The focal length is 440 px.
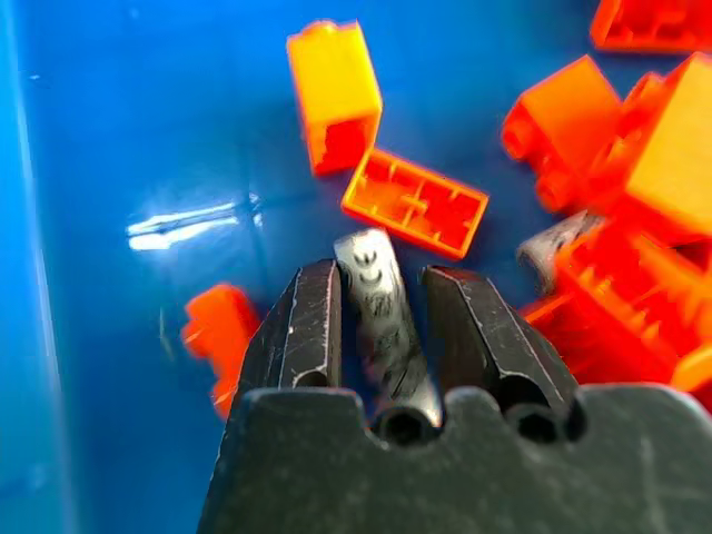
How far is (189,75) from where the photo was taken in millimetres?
117

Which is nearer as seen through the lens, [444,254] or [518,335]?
[518,335]

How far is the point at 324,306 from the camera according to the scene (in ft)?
0.286

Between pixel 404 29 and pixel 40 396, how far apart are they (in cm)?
12.7

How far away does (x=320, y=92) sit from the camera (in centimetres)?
9.0

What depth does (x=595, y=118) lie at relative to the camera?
9.8 cm

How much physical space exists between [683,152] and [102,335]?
0.128 metres

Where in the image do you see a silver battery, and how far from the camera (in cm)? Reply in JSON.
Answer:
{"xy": [378, 306], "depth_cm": 10.5}

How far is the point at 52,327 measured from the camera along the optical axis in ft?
0.333

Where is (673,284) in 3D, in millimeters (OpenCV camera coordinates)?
(60, 4, 80)

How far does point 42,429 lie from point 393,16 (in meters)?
0.134

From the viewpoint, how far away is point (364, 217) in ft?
0.344

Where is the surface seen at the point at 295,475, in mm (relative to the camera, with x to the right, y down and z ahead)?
(-6, 24, 51)

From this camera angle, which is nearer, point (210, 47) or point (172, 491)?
point (172, 491)

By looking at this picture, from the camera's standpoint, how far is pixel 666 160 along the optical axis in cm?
8.1

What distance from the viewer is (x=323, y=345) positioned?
7.1 cm

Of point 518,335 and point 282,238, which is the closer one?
point 518,335

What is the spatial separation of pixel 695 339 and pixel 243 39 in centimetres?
12.5
